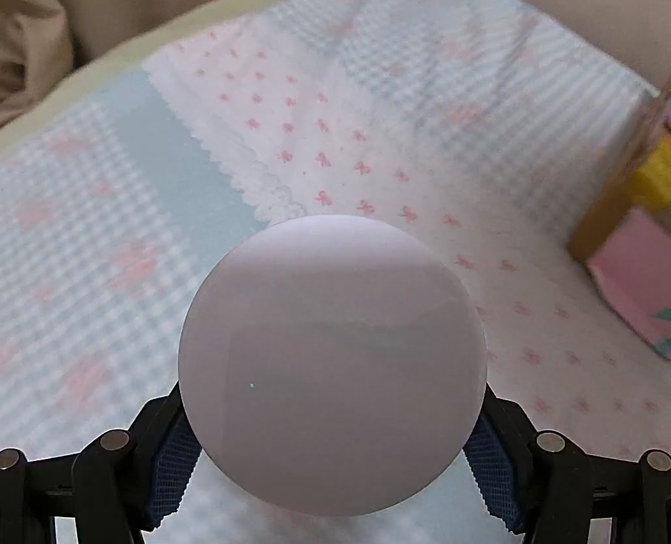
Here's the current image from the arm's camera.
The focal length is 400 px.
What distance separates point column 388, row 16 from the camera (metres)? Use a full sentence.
Along the camera's viewing axis, point column 388, row 16 is 0.458 meters out.
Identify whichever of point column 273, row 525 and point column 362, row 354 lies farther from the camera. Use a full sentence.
Of the pair point column 273, row 525 and point column 362, row 354, the one farther out is point column 273, row 525.
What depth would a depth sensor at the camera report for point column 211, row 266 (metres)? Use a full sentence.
From the viewpoint of this photo, point column 211, row 266 is 0.303 meters away.
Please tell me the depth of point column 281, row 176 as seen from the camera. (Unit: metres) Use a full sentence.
The camera is separated from point column 281, row 176 by 0.342 meters.
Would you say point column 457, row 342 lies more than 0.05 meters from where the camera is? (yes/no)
Yes.
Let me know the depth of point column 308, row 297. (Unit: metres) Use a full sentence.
In this image, the depth of point column 308, row 297 is roughly 0.079 meters.
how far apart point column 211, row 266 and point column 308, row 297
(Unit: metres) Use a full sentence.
The distance from point column 211, row 266 to point column 308, row 297 is 0.242 meters.
